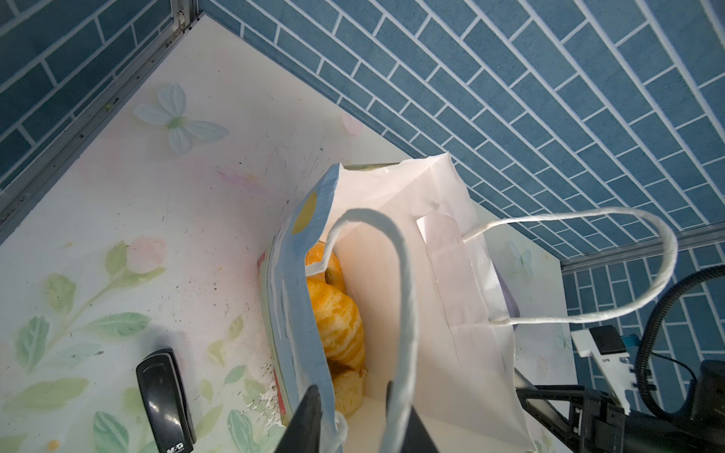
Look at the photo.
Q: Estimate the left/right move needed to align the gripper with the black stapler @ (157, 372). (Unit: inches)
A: 7.8 inches left.
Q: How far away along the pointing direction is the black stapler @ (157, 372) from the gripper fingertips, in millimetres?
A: 122 millimetres.
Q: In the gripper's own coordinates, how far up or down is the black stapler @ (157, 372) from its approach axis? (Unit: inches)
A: 5.3 inches down.
